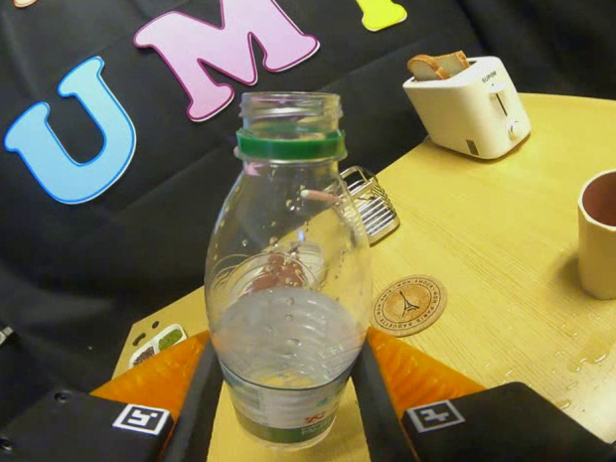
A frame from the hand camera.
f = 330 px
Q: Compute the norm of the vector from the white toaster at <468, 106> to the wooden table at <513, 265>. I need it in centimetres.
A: About 30.8 centimetres.
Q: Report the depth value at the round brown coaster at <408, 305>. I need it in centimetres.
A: About 37.4 centimetres.
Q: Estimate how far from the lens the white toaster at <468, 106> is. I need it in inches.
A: About 17.8 inches.
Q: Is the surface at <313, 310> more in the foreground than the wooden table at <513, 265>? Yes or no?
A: Yes.
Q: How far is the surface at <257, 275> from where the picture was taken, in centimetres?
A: About 9.4 centimetres.
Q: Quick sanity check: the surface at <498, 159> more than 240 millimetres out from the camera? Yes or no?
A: Yes.
